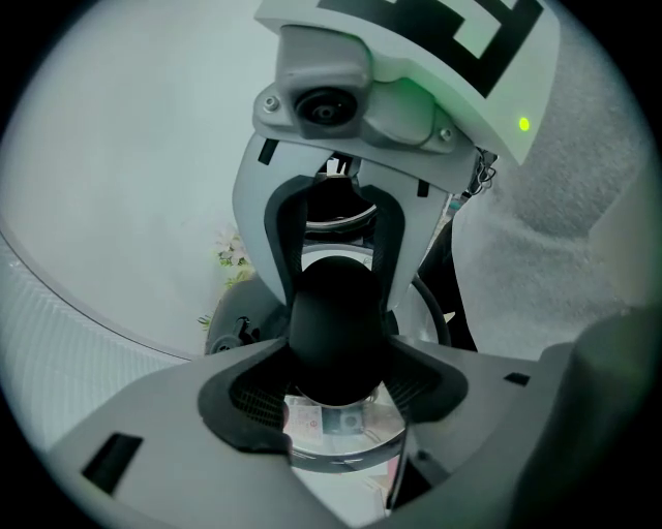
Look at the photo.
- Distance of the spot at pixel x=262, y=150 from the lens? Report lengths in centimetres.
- 7.4 cm
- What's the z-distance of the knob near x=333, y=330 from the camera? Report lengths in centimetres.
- 8.5 cm
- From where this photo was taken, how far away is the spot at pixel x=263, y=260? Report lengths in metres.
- 0.108 m
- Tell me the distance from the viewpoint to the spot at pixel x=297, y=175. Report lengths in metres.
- 0.080 m
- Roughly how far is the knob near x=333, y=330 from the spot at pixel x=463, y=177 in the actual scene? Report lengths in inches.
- 4.7 in
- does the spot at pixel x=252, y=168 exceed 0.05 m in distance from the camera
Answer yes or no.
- yes
